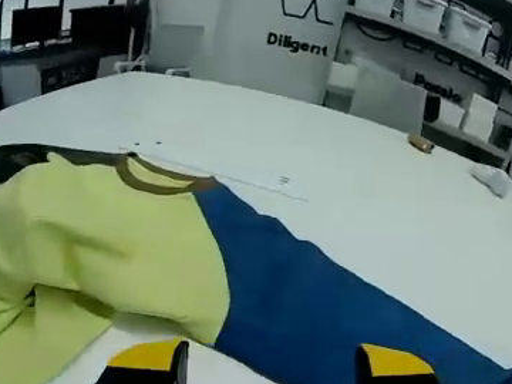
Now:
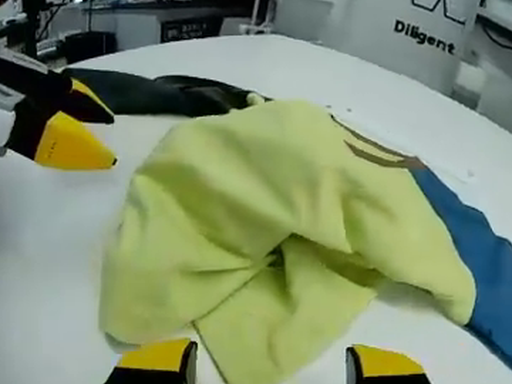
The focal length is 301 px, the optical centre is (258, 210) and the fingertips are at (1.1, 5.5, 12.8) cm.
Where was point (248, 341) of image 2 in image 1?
[10, 364]
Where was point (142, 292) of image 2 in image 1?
out of view
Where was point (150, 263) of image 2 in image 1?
out of view
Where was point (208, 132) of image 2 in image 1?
out of view
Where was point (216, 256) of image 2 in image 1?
out of view
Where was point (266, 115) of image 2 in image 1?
[11, 187]
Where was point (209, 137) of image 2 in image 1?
out of view
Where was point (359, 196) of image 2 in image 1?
[81, 243]
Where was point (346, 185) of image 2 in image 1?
[64, 236]
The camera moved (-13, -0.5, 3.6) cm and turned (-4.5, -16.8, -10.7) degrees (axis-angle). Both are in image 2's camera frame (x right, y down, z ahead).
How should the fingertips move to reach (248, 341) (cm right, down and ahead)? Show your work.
Match in image 1: (10, 364)
Lens distortion: too large to triangulate
Depth: about 14.0 cm
Right of the camera: about -0.5 cm
Down from the camera: about 6.5 cm
From the fingertips = (right, down, depth) - fingertips = (-0.5, 6.5, 14.0) - (1.1, 5.5, 12.8) = (-1.6, 1.0, 1.2) cm
Between the fingers? maybe
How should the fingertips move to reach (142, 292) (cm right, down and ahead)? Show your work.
Match in image 1: out of view, so can't triangulate
Depth: about 13.4 cm
Right of the camera: about -5.6 cm
Down from the camera: about 4.0 cm
From the fingertips = (right, down, depth) - fingertips = (-5.6, 4.0, 13.4) - (1.1, 5.5, 12.8) = (-6.7, -1.5, 0.6) cm
Between the fingers? no
